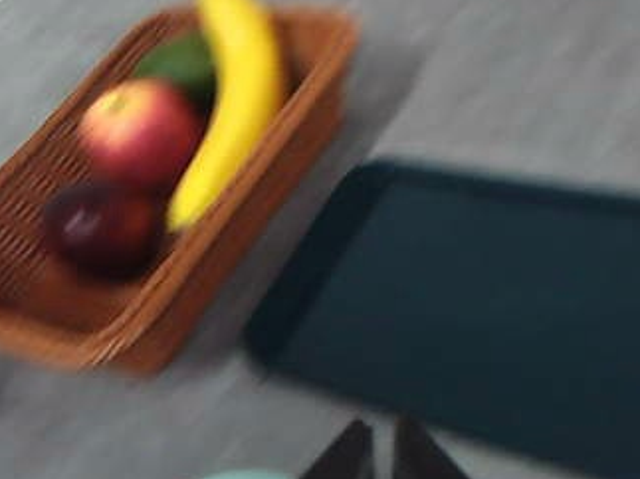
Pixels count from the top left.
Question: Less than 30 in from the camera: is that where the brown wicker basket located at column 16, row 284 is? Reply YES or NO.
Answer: YES.

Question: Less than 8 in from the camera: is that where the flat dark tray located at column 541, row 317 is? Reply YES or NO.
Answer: NO.

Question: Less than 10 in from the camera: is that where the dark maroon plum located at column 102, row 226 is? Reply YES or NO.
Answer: NO.

